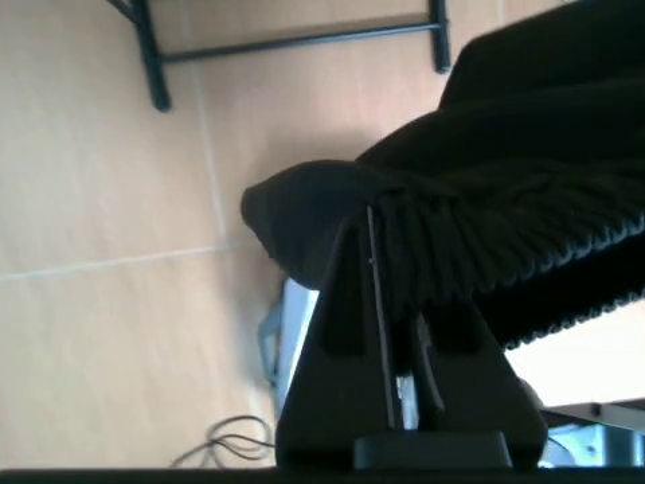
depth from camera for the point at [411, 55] 1184 millimeters
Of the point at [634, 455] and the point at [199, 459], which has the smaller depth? The point at [634, 455]
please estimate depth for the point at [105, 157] 1174 millimeters
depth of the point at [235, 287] 1257 millimeters
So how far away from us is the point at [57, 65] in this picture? 1136 millimeters
